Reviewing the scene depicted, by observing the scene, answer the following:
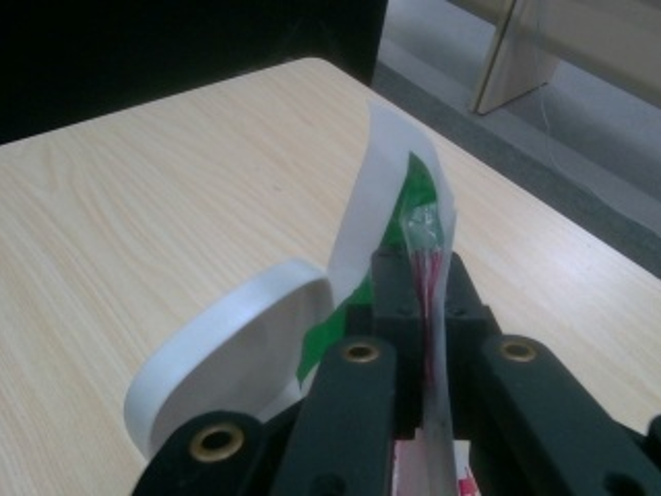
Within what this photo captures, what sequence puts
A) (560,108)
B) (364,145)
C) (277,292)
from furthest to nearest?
(560,108), (364,145), (277,292)

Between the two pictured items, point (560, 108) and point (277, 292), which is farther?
point (560, 108)

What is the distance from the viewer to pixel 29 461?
0.852 feet

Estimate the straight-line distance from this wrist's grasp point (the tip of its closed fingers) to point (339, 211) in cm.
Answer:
30.0

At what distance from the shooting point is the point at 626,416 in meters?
0.297

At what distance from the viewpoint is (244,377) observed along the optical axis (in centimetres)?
14.4

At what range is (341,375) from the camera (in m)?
0.065

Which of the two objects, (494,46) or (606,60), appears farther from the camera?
(494,46)

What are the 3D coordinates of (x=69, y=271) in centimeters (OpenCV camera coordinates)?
(-18.9, 1.7, 34.3)

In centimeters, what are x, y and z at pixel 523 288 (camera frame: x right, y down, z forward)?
(16.3, 3.4, 36.6)

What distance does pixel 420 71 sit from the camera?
1.951m

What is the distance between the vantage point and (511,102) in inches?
73.01

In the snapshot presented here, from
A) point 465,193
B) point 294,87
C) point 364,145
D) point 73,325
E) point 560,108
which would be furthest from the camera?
point 560,108

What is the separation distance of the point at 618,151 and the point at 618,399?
1.743 metres

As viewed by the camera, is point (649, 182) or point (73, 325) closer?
point (73, 325)

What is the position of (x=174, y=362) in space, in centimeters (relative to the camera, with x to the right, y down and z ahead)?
(-3.7, 2.8, 11.2)

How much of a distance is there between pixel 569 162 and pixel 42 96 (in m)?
1.603

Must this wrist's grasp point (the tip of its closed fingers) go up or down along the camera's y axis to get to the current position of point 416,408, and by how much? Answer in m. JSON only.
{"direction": "down", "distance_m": 0.022}

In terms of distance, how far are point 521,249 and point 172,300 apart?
11.65 inches

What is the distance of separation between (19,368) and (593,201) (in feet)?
5.335

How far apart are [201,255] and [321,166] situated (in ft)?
0.499

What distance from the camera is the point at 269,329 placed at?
5.33 inches

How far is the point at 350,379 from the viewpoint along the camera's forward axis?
2.53 inches

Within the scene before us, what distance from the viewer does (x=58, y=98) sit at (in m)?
0.920

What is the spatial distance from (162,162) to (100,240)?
10.2 cm

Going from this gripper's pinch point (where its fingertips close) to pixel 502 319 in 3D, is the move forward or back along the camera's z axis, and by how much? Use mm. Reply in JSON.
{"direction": "forward", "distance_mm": 232}

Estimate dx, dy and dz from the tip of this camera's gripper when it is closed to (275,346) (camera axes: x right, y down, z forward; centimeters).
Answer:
(-3.6, 2.5, 3.5)
